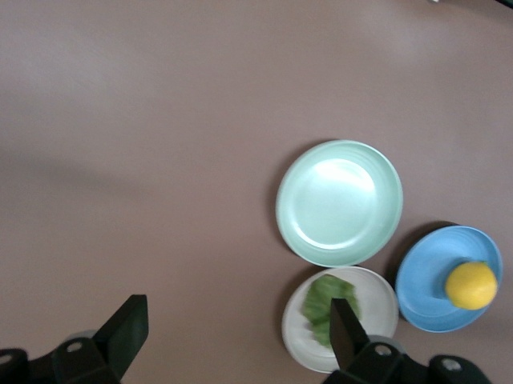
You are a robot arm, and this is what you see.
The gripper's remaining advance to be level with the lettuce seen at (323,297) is 32.5 cm.
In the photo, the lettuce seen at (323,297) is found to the right of the gripper.
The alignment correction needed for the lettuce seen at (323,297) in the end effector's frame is 11.3 cm to the right and 13.1 cm down.
